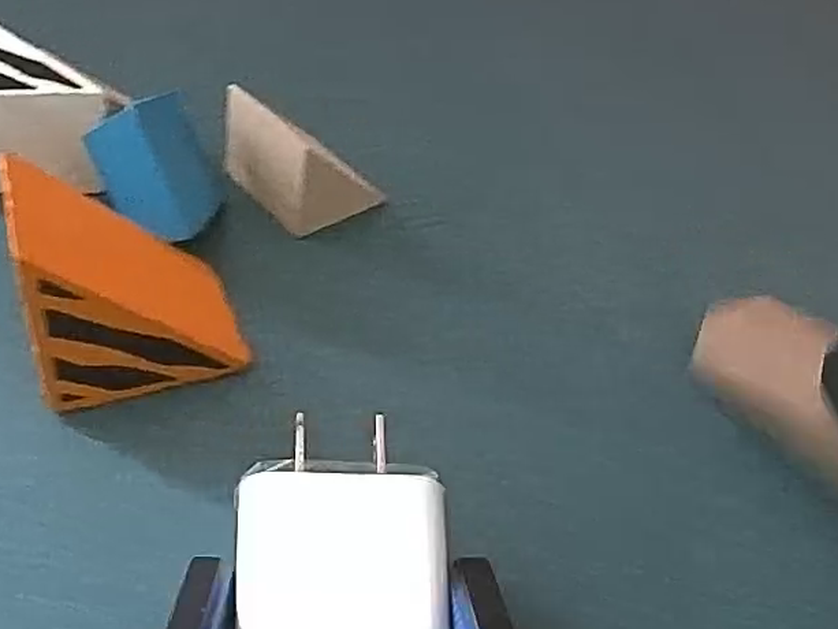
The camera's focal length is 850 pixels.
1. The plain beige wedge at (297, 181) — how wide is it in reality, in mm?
38 millimeters
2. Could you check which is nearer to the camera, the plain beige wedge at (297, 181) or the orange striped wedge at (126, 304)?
the orange striped wedge
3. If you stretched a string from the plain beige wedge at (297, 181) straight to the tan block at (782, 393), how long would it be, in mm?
115 millimeters
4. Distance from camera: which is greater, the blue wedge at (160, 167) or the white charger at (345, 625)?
the blue wedge
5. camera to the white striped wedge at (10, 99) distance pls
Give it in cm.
17.2 centimeters
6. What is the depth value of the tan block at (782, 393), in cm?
16.3 centimeters
